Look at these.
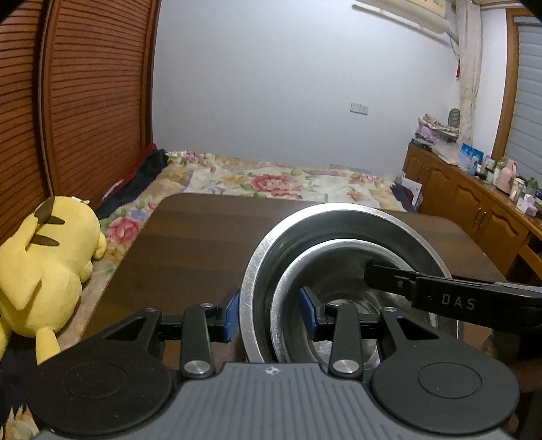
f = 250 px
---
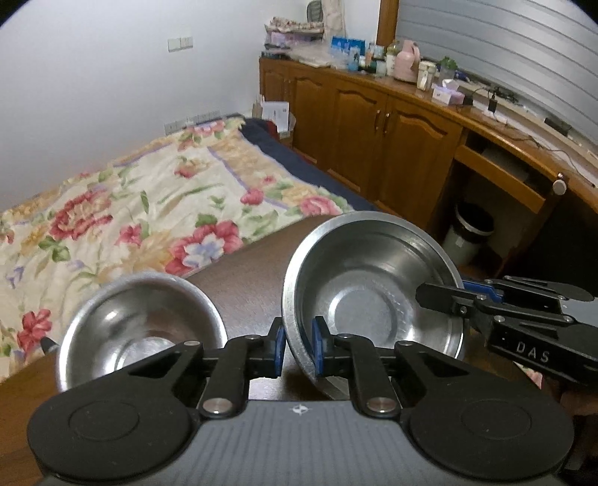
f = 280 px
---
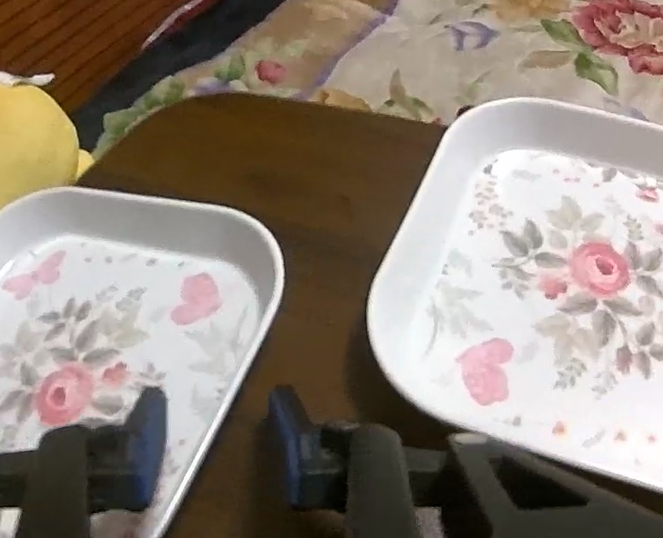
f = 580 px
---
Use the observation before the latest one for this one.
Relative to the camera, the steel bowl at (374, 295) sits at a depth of 0.20 m.
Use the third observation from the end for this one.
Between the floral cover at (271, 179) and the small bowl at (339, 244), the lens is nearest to the small bowl.
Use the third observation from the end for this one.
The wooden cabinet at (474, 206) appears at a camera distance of 1.22 m.
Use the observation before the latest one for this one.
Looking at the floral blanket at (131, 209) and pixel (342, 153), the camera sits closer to the floral blanket at (131, 209).
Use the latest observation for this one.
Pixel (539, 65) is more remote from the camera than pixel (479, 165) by 0.50 m.
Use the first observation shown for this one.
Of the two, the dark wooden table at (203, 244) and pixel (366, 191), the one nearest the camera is the dark wooden table at (203, 244).
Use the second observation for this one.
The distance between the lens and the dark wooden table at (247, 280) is 0.23 m.
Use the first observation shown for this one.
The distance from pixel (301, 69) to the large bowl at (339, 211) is 2.02 m.
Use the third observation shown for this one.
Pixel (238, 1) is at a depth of 0.83 m.
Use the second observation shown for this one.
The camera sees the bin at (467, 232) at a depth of 1.18 m.
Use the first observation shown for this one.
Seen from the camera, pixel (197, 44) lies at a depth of 1.53 m.
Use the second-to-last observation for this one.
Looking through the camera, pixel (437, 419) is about 0.05 m away.
